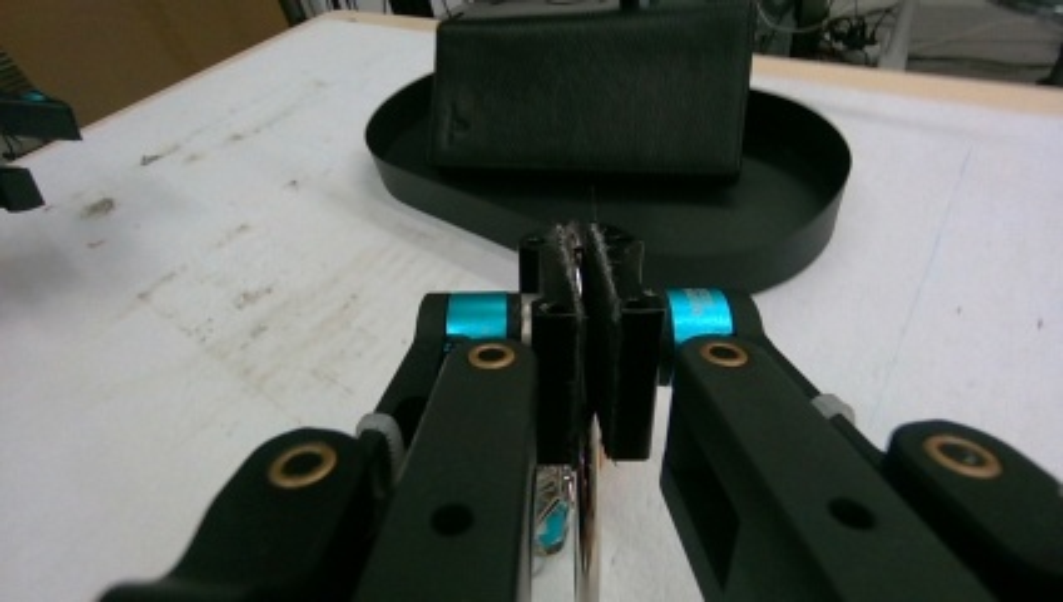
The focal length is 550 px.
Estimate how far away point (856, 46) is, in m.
1.687
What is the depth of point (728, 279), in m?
0.233
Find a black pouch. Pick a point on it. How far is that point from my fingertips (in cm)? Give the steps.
Where the fingertips would meet: at (574, 332), depth ≈ 11.2 cm
Black pouch: at (602, 91), depth ≈ 30.2 cm
Ahead = object depth - fingertip depth = 30.2 - 11.2 = 19.0 cm
Right of the fingertips ≈ 3.1 cm
Down from the fingertips ≈ -12.2 cm
Total distance = √(ahead² + right² + down²) = √(19.0² + 3.1² + (-12.2)²) = 22.8 cm
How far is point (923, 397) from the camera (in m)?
0.196
